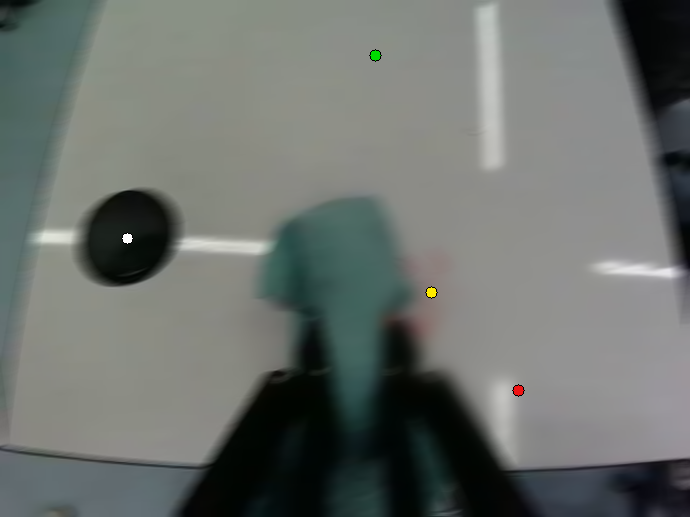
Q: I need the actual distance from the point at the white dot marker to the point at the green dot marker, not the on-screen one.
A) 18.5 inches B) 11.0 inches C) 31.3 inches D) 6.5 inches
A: B) 11.0 inches
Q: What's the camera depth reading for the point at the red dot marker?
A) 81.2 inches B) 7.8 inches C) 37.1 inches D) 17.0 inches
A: B) 7.8 inches
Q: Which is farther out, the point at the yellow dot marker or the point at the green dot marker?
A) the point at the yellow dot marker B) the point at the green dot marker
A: B) the point at the green dot marker
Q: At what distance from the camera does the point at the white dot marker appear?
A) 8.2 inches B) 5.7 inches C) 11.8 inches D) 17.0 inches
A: A) 8.2 inches
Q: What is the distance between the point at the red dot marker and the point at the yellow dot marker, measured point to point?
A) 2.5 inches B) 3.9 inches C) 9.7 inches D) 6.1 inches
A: B) 3.9 inches
